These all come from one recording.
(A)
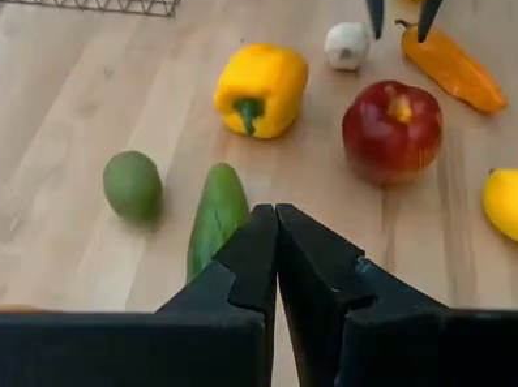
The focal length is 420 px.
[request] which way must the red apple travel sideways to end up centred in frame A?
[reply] left
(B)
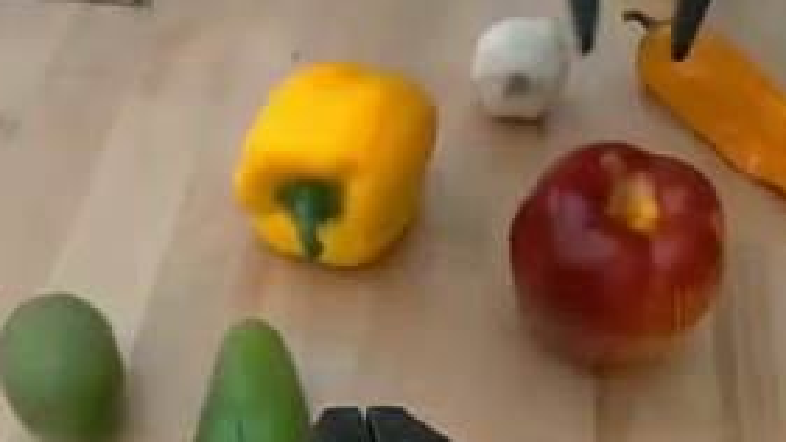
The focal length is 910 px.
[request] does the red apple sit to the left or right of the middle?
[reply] right
